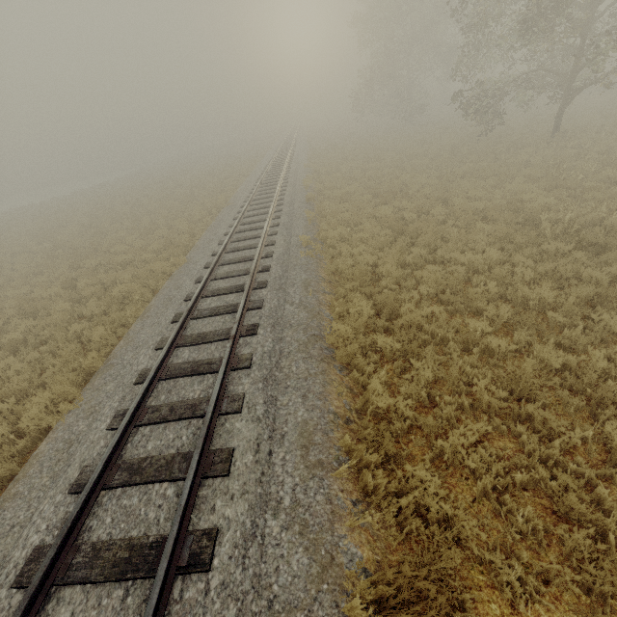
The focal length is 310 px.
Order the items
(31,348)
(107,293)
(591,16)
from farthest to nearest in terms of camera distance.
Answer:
(591,16)
(107,293)
(31,348)

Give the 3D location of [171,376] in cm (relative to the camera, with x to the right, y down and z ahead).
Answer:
(-284, 140, 638)

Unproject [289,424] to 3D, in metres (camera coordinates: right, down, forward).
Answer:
(-0.31, 1.94, 5.14)

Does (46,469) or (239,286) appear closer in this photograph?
(46,469)

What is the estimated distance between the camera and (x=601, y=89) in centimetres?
3127

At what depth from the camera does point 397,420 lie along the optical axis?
5.25m

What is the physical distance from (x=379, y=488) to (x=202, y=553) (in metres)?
2.34

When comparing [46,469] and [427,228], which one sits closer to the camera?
[46,469]

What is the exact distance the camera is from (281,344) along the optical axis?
22.7 feet

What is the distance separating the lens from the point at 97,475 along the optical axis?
457 centimetres

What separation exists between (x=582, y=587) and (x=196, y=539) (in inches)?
171

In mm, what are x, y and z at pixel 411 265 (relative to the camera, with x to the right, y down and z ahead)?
(3188, -1332, 9578)

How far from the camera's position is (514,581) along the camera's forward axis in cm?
325

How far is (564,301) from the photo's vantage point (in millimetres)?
6512

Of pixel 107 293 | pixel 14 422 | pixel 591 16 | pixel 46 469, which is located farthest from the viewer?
pixel 591 16

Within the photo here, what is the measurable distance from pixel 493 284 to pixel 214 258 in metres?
9.06

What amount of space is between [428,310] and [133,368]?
6.84 meters

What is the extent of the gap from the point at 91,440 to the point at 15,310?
9.17 meters

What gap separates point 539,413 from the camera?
4715 millimetres

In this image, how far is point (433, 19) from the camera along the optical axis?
27.9 meters

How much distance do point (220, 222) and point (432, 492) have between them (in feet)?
50.1

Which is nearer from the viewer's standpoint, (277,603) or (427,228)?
(277,603)

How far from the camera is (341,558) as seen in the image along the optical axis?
3.60 m
